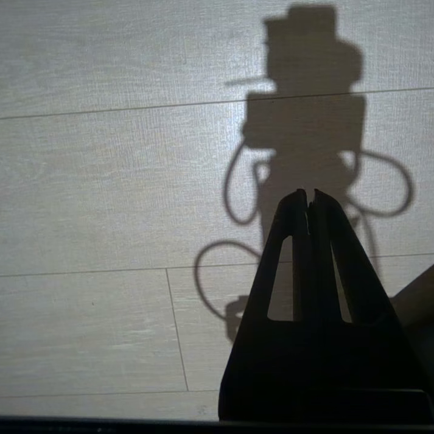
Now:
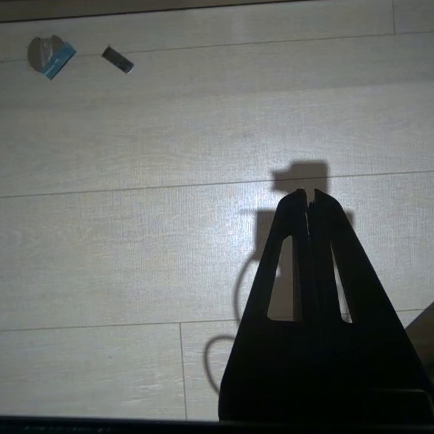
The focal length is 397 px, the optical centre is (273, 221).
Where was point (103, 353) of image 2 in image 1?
[84, 300]
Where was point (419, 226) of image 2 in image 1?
out of view
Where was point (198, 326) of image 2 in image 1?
[187, 272]
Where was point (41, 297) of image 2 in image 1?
[3, 243]
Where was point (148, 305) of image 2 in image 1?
[127, 250]
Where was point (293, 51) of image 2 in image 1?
out of view
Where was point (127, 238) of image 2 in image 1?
[92, 175]
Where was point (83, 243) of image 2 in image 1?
[39, 180]
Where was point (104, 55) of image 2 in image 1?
out of view
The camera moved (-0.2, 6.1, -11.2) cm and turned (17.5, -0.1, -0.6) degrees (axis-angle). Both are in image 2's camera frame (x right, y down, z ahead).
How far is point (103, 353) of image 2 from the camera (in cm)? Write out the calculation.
In image 1: (84, 300)
Lens distortion: small
Corrected for the turn = (84, 300) rotated by (-17.5, 0.1, 0.6) degrees = (61, 436)
Shift in y = 436 - 353 = 83 px
Pixels from centre = 436 - 221 = 215 px
Depth = (focal length * move down - pixels from centre * move ahead) / shift = (397 * 6.1 - 215 * (-11.2)) / 83 = (2421.7 - (-2408)) / 83 = 4829.7 / 83 = 58.2 cm
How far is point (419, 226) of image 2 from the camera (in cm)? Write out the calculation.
In image 1: out of view, so can't triangulate
Depth by eye ≈ 56.5 cm
